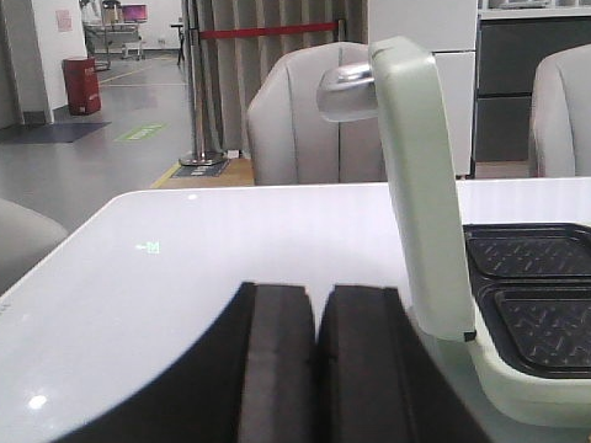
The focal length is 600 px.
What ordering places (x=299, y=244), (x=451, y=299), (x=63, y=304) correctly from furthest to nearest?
(x=299, y=244), (x=63, y=304), (x=451, y=299)

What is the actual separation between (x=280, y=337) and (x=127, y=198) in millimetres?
876

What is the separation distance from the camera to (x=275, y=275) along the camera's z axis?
0.65 m

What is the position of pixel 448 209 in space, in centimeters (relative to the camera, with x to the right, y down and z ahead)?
(8.2, -0.6, 31.9)

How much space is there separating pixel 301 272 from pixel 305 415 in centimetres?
56.8

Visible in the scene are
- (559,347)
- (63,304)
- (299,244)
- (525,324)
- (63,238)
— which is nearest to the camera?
(559,347)

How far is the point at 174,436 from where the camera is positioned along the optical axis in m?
0.07

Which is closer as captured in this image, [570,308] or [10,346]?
[570,308]

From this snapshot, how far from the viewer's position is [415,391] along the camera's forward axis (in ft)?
0.28

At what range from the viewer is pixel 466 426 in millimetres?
79

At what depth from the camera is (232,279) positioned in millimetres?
640

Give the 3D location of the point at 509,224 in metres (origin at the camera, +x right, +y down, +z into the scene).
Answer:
(0.210, 0.003, 0.588)

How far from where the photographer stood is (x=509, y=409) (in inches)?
14.37

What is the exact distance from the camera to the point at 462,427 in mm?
79

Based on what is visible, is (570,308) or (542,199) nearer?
(570,308)

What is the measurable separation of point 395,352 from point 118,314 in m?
0.53

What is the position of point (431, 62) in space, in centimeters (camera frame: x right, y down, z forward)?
(7.2, -8.4, 31.2)

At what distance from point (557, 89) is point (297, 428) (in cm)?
138.6

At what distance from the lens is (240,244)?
733mm

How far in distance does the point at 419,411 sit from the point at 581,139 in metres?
1.41

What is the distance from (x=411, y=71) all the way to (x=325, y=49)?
4.465 feet

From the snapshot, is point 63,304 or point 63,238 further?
point 63,238

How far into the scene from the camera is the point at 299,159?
165.4cm
